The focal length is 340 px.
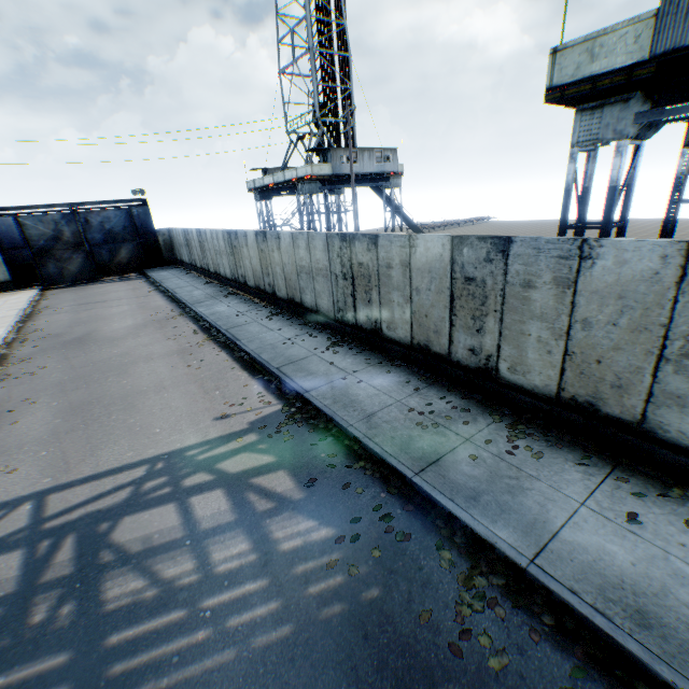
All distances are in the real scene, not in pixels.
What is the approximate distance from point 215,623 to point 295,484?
7.29 ft

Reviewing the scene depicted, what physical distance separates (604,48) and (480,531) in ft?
31.6

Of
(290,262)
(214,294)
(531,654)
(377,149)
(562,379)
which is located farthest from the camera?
(377,149)

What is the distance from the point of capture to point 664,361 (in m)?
4.91

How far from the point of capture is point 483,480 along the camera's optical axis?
18.0ft

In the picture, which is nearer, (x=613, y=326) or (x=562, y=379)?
(x=613, y=326)

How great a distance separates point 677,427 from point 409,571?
440 centimetres

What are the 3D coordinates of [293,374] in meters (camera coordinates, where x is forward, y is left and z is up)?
(9.57, 1.42, -0.82)

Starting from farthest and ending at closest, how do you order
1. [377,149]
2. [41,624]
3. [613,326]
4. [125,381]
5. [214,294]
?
[377,149], [214,294], [125,381], [613,326], [41,624]

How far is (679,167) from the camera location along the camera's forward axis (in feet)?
46.4

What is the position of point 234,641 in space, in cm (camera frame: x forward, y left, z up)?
(392, 125, -337)

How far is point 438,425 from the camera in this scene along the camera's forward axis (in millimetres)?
6836

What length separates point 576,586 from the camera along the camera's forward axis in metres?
3.95

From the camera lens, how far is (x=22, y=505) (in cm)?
614

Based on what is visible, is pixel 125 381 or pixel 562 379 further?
pixel 125 381

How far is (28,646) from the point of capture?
4043 mm

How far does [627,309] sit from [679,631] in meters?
3.87

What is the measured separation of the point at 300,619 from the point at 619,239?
21.7 ft

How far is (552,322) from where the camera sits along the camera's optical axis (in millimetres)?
6031

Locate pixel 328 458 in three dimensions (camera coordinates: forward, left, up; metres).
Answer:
(6.59, 0.30, -2.17)

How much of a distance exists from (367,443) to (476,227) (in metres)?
43.6

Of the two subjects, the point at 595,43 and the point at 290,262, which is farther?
the point at 290,262

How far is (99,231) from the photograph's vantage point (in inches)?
1177
